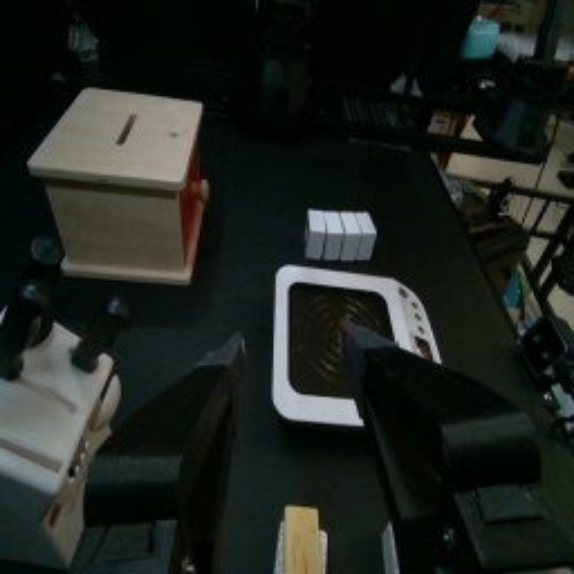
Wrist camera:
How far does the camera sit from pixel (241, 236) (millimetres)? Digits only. 494
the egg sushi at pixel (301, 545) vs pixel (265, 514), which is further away pixel (265, 514)
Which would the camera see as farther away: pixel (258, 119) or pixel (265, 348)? pixel (258, 119)
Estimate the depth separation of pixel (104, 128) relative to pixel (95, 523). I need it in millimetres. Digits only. 330
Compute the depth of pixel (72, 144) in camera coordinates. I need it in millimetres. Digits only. 373
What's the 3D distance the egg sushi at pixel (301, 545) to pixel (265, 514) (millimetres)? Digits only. 53
